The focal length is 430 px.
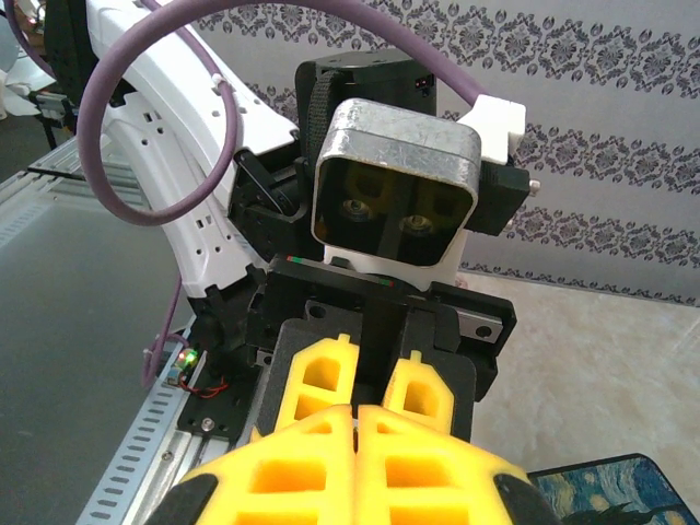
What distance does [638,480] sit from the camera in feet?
1.264

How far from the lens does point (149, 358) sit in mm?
524

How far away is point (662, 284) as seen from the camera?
0.766m

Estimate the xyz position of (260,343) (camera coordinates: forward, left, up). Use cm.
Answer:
(17.7, 3.7, -3.2)

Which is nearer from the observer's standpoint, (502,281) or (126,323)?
(126,323)

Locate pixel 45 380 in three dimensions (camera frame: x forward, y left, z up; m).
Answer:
(0.497, 0.356, -0.132)

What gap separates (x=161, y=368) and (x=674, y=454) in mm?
624

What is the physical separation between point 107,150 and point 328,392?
98.8 centimetres

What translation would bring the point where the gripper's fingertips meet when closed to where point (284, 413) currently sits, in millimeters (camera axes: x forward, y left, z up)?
(26, 19, -6)

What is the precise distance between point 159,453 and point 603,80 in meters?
0.706

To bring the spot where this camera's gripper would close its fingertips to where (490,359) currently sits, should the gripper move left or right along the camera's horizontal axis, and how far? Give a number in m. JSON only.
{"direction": "right", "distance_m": 0.056}

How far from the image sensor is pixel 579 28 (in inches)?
20.92

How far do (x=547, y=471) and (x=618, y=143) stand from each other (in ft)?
1.576

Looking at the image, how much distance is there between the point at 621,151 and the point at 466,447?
0.698 meters

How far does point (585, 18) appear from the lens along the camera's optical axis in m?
0.523

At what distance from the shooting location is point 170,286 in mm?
631

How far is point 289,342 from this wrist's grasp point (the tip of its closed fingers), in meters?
0.048

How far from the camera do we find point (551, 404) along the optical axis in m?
0.539

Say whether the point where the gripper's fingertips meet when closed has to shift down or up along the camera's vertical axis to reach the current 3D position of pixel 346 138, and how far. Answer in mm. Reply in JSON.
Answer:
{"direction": "up", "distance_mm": 67}

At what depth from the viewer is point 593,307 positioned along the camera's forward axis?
0.682m

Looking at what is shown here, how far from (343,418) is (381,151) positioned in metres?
0.063

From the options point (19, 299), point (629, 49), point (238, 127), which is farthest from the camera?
point (19, 299)

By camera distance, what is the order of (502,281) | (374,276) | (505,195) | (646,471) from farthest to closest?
(502,281) → (646,471) → (374,276) → (505,195)

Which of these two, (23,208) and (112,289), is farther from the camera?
(23,208)

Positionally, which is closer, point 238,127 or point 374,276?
point 374,276

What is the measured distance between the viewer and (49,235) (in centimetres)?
69.2

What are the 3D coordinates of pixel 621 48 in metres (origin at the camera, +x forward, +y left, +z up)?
(0.539, -0.344, 0.277)
